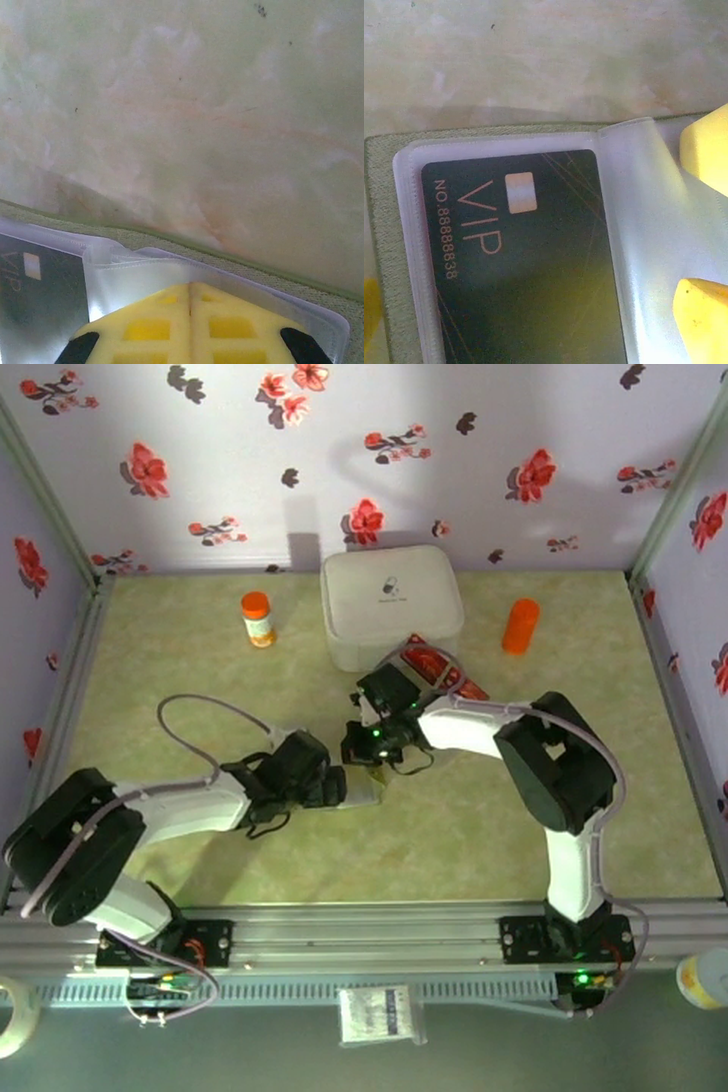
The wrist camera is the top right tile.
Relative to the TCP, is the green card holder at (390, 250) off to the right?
no
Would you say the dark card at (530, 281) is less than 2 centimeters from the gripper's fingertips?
yes
